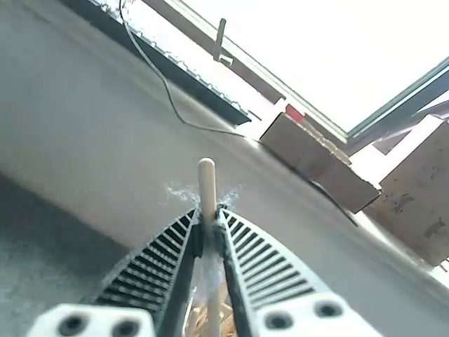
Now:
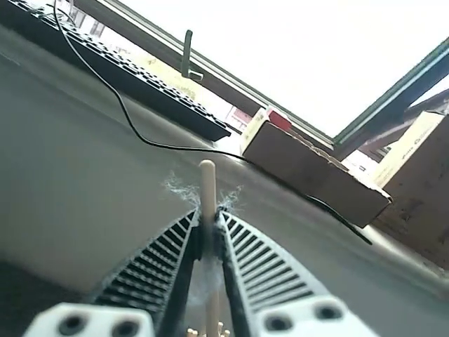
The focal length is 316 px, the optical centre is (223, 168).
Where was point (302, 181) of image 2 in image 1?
[307, 168]
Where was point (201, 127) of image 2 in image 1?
[227, 112]
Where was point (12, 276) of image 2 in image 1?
[59, 218]
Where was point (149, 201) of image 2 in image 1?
[176, 169]
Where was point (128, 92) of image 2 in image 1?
[170, 77]
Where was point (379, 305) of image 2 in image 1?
[362, 282]
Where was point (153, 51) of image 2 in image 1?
[190, 34]
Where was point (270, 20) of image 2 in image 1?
[301, 15]
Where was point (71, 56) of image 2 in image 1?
[130, 46]
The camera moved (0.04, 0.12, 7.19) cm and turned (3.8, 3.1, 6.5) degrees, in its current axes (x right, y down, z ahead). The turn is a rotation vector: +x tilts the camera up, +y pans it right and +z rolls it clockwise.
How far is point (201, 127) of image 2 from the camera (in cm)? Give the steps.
Match in image 1: (227, 112)
Lens distortion: small
With the camera's turn undone = (227, 112) rotated by (-3.8, -3.1, -6.5) degrees = (205, 134)
Disparity in y = 134 - 127 = 7 px, too small to triangulate
Depth by eye ≈ 36.6 cm
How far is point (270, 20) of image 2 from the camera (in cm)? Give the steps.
Match in image 1: (301, 15)
Lens distortion: small
With the camera's turn undone = (301, 15) rotated by (-3.8, -3.1, -6.5) degrees = (265, 35)
Disparity in y = 35 - 20 = 15 px
Pixels from centre = 35 - 168 = -133 px
Depth = (focal length * move down - pixels from centre * move ahead) / disparity = (316 * 0.12 - (-133) * 7.19) / 15 = (37.92 - (-956.27)) / 15 = 994.19 / 15 = 66.3 cm
